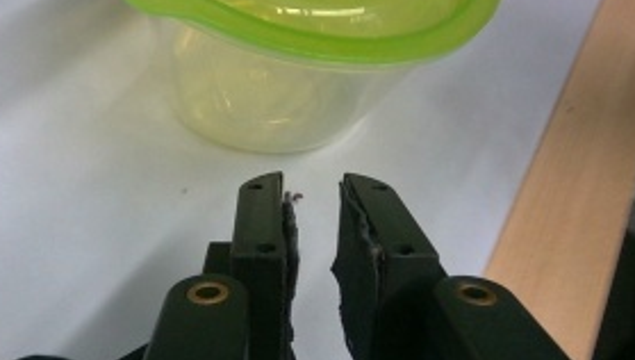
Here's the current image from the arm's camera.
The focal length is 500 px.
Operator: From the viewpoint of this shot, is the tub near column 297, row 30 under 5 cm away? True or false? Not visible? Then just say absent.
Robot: false
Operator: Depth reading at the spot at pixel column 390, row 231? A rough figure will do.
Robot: around 9 cm
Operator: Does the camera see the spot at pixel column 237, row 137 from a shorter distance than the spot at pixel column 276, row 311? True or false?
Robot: false
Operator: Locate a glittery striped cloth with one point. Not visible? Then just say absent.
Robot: absent
